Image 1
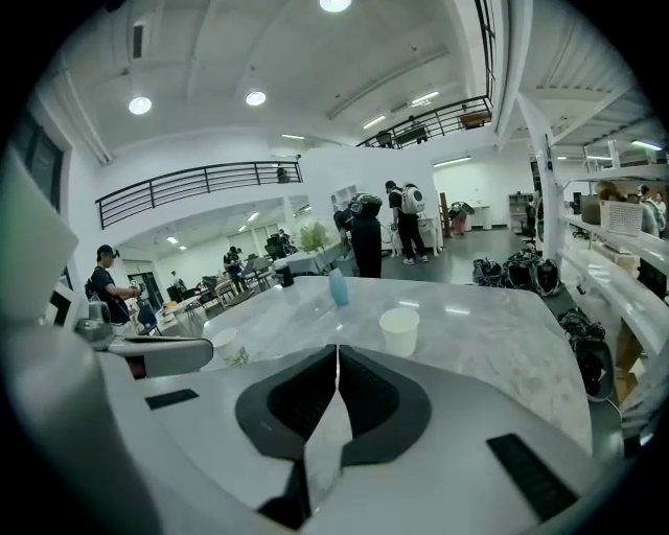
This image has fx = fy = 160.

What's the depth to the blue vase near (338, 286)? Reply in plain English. From the viewpoint of this photo, the blue vase near (338, 286) is 0.50 meters away.
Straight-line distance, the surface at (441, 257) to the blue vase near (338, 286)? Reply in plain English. Measured in 3D, the distance from the surface at (441, 257) to the blue vase near (338, 286) is 2.93 meters.
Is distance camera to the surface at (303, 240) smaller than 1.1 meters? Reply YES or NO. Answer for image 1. YES.
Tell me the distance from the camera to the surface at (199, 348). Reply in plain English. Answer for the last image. The surface at (199, 348) sits 0.12 meters from the camera.
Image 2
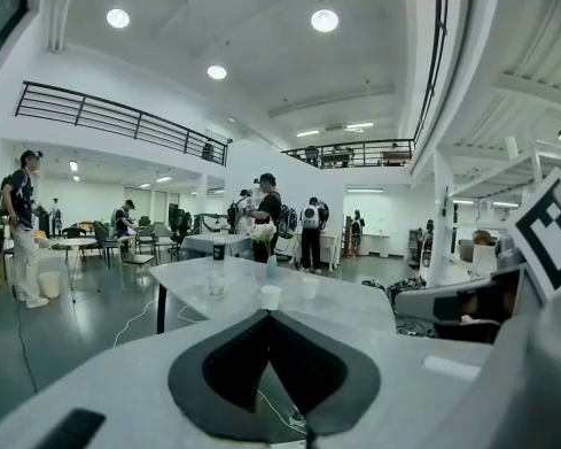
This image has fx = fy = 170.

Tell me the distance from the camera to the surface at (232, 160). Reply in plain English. From where the picture was taken, the surface at (232, 160) is about 5.45 meters away.
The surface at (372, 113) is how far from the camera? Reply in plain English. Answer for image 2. The camera's distance to the surface at (372, 113) comes out to 5.97 meters.
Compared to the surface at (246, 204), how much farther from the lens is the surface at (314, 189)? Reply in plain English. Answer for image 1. From the camera, the surface at (314, 189) is more distant than the surface at (246, 204) by 0.68 meters.
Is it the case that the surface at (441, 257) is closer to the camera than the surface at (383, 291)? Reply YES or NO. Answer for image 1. NO.
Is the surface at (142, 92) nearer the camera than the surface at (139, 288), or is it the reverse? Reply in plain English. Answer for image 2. Looking at the surface at (142, 92) and the surface at (139, 288), what sits nearer the lens is the surface at (139, 288).
